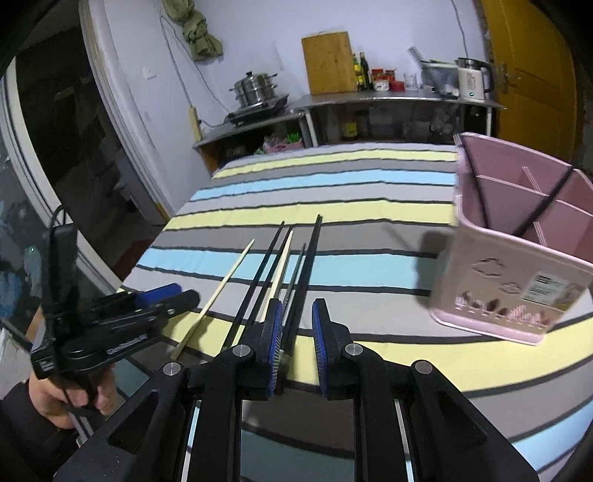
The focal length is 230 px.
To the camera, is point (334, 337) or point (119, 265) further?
point (119, 265)

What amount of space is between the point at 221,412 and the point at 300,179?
416 millimetres

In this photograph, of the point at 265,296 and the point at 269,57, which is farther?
the point at 269,57

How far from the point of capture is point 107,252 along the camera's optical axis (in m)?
2.022

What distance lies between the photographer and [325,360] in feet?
0.247

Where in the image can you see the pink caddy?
(512, 282)

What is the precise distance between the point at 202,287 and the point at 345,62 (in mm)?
1470

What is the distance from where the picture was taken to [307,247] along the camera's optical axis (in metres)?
0.286

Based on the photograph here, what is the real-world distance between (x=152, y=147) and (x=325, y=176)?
1119 millimetres

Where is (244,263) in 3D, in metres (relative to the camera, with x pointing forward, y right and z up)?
(0.295, -0.066, -0.020)

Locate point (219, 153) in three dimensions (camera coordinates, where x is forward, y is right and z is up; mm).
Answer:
(1414, -514, 650)

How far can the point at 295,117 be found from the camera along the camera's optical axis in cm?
101.9

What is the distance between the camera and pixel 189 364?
0.672 ft

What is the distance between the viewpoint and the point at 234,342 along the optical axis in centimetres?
21.5

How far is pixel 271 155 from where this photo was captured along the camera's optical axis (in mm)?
576

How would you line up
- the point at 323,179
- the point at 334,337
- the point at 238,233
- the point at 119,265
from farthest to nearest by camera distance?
the point at 119,265, the point at 323,179, the point at 238,233, the point at 334,337

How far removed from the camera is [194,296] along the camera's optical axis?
205mm

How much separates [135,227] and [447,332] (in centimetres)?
287.1
